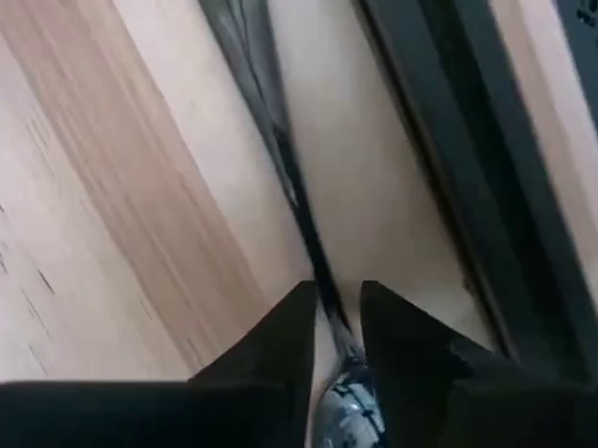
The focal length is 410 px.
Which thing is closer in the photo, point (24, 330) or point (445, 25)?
point (445, 25)

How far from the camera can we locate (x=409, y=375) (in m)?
0.070

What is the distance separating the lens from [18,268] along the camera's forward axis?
109 mm

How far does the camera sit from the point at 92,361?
0.114 metres

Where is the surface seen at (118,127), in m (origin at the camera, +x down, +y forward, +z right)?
(-0.024, 0.102, -0.046)

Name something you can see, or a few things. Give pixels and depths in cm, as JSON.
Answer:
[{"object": "thin metal spoon", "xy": [270, 112], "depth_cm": 10.1}]

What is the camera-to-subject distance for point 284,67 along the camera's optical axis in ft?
0.325

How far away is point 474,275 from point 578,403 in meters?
0.076

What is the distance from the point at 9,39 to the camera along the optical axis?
0.098m

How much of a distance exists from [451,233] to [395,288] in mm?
21

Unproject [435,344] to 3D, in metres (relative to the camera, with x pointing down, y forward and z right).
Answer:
(0.021, 0.069, 0.023)

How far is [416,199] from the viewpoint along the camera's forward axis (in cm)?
10.5

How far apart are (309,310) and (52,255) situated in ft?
0.240

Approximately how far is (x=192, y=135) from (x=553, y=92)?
9.1 centimetres

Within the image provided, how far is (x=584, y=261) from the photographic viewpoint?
0.108 meters

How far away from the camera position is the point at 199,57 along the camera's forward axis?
0.099 meters

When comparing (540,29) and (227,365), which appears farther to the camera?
(540,29)
